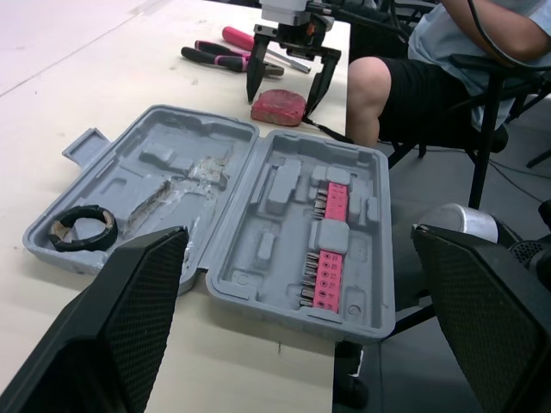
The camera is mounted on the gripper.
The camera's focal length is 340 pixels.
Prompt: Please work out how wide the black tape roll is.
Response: 4.4 centimetres

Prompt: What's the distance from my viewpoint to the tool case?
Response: 30.5 centimetres

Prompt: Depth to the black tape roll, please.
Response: 22.9 centimetres

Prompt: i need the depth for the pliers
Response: 48.8 centimetres

